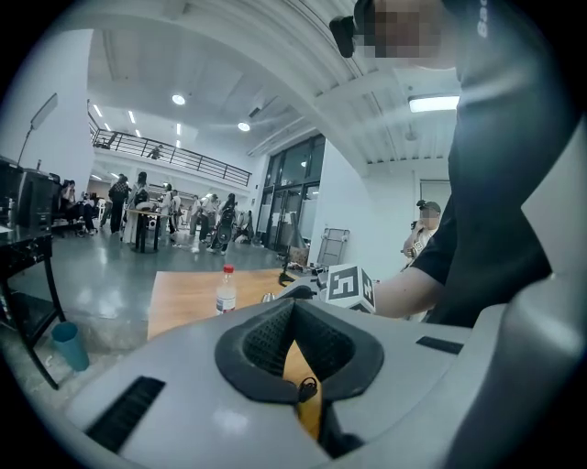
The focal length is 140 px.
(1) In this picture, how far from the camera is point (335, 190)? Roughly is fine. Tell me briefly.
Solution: That's 320 centimeters.
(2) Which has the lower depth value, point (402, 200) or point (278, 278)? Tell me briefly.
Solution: Point (278, 278) is nearer.
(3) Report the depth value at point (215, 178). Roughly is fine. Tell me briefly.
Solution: 492 centimeters.
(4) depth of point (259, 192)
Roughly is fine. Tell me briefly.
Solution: It's about 562 centimeters away.
